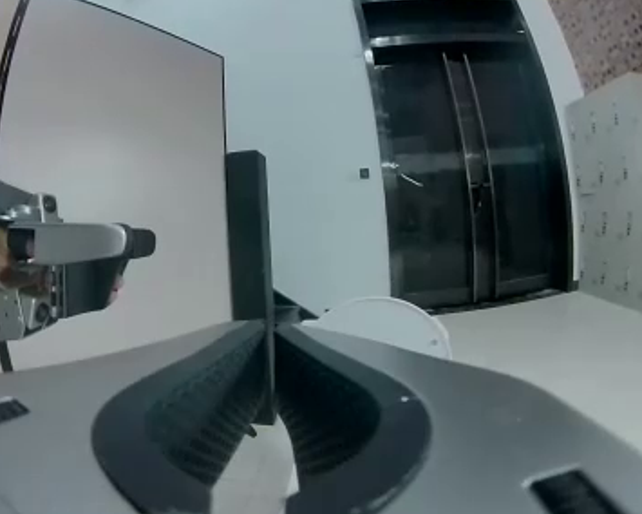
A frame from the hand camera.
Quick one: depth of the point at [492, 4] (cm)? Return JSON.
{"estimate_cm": 203.8}
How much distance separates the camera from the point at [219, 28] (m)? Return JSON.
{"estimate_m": 2.210}
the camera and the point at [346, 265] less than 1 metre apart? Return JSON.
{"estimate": false}
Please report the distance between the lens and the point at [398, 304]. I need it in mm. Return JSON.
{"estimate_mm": 629}
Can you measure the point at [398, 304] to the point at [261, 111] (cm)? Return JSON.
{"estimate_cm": 243.5}
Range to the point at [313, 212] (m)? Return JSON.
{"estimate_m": 2.515}
